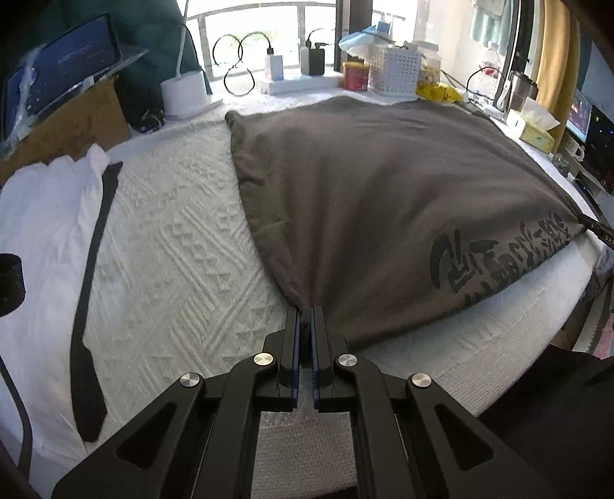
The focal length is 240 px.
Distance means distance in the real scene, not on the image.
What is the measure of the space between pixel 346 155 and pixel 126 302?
0.739 feet

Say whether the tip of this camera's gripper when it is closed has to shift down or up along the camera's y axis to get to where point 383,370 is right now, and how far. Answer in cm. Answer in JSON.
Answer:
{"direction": "down", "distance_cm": 2.8}

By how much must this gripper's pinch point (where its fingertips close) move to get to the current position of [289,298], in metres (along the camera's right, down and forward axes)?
(-0.009, -0.009, 0.003)

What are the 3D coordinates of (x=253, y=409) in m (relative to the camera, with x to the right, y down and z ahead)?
(-0.015, 0.045, 0.057)

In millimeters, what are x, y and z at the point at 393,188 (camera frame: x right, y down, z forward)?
(73, -55, 182)

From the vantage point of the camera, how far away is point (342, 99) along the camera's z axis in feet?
1.02

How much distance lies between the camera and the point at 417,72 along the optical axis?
0.35 m

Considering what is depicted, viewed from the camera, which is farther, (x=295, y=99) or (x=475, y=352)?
(x=295, y=99)

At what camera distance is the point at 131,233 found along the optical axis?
170 millimetres

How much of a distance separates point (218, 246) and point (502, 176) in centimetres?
34.1

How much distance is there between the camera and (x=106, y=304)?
0.423 ft

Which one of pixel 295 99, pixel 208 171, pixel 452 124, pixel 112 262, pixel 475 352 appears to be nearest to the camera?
pixel 475 352

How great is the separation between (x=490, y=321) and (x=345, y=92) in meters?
0.46

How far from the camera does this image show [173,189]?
203 mm

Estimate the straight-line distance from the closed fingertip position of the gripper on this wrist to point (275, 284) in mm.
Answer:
30

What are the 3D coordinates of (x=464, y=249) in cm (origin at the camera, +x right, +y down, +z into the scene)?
(12.1, -0.4, 15.0)

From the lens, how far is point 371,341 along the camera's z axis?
11.9 cm

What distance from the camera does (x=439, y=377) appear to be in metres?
0.11

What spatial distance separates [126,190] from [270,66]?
1.158 ft

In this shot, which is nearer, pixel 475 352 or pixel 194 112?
pixel 475 352

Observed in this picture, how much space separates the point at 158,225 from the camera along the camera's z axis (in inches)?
6.91

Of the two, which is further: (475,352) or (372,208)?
(372,208)

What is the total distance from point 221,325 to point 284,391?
0.252ft

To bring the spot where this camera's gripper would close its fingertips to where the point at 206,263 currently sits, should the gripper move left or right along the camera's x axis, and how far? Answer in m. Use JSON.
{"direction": "left", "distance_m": 0.069}

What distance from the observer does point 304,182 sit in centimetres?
18.7

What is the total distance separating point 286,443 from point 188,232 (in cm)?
16.2

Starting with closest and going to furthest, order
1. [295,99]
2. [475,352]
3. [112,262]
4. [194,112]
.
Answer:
[475,352], [112,262], [194,112], [295,99]
